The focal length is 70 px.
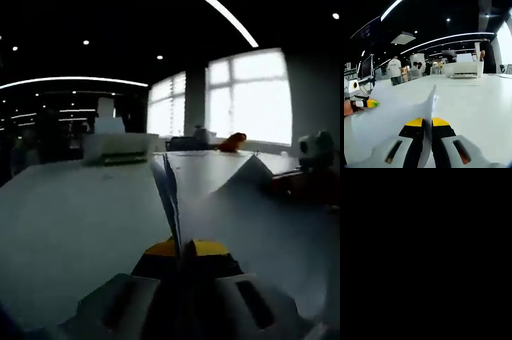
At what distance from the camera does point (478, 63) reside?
54.0 cm

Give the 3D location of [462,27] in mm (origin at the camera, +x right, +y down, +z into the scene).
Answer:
(1735, -2819, 2589)

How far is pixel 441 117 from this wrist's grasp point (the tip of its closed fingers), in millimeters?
51

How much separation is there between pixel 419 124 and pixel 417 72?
3034 millimetres

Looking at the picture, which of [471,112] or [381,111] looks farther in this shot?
[381,111]

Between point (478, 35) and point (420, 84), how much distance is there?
5195 millimetres

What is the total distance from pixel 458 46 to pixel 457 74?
5758 millimetres

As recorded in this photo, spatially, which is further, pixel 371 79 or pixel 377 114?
pixel 371 79

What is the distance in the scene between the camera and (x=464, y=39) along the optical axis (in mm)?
3983

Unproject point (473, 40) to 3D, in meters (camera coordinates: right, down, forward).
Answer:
(3.191, -3.073, 3.787)

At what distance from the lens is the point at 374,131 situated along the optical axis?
112 mm

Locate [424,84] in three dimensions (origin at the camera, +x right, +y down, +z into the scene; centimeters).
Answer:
(-2.8, 0.7, 56.3)

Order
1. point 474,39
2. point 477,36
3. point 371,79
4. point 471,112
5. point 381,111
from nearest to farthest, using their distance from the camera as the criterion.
point 471,112, point 381,111, point 371,79, point 477,36, point 474,39

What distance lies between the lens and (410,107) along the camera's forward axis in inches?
9.10

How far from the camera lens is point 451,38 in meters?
4.089

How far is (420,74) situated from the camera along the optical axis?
3.116m

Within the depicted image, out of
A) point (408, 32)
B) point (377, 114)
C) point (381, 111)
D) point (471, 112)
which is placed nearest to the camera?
point (471, 112)

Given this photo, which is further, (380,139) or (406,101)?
(406,101)

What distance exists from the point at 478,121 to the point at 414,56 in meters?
5.944

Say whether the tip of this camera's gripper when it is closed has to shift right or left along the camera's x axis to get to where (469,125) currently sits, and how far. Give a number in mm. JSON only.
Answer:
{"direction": "right", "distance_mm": 77}

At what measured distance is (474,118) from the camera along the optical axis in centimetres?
13.1

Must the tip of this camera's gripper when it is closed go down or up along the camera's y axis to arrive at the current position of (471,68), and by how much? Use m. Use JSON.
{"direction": "up", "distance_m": 0.210}

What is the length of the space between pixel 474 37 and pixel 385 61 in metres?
6.661

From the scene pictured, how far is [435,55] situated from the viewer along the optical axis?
547.8cm

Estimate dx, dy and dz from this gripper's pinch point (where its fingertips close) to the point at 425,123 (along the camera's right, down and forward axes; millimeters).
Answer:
(-13, 4, -23)

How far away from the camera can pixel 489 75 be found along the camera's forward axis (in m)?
0.617

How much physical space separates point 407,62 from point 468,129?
17.573 ft
